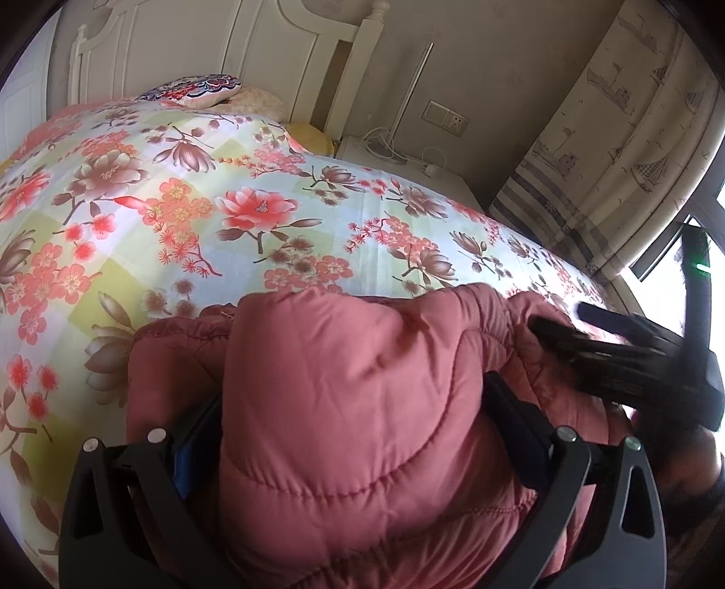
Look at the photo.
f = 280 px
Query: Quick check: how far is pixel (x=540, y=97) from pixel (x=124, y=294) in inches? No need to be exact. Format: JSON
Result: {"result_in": 53}
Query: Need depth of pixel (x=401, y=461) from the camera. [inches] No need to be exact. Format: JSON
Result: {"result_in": 3}
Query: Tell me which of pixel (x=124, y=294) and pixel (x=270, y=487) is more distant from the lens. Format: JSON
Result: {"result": "pixel (x=124, y=294)"}
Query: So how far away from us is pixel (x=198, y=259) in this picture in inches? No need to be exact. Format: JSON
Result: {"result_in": 8}
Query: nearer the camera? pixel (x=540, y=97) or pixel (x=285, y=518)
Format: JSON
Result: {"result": "pixel (x=285, y=518)"}
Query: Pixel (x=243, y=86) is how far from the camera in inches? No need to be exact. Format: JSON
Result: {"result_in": 30}
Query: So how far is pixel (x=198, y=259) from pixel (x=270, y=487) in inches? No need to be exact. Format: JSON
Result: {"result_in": 8}
